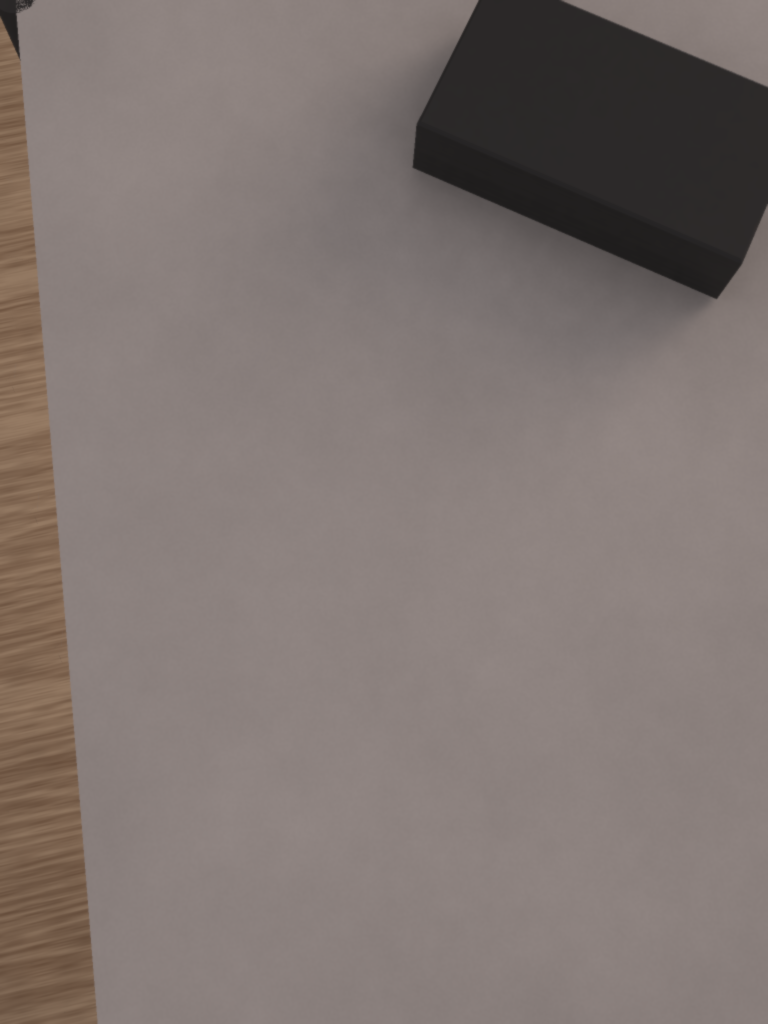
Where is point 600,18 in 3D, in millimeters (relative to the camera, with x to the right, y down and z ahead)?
(52, -119, 314)

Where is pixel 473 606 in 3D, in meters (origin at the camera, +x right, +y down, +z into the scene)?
(0.021, 0.022, 0.306)

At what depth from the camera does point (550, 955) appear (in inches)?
11.37

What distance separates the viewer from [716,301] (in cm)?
32.3

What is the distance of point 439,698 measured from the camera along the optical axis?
0.987 ft

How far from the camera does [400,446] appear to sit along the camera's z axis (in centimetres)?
31.4

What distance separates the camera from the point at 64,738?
1.535 meters

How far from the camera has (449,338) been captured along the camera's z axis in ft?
1.050

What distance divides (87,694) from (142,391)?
74 mm

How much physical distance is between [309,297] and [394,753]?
11.3 centimetres

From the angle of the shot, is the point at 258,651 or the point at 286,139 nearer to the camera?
the point at 258,651

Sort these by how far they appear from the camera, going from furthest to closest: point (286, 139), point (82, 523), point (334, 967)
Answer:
point (286, 139) > point (82, 523) > point (334, 967)

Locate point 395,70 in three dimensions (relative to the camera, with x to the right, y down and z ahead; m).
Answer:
(0.003, -0.114, 0.335)

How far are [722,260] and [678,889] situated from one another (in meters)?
0.145

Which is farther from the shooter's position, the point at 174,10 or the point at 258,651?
the point at 174,10

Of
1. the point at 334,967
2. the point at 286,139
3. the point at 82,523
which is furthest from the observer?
the point at 286,139

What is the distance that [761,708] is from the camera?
0.990 feet

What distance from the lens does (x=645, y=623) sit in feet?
1.002

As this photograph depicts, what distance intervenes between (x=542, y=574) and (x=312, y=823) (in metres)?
0.079

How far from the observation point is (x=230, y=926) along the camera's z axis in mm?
289

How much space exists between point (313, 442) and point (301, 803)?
0.085 meters

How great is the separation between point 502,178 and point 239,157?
0.222 feet
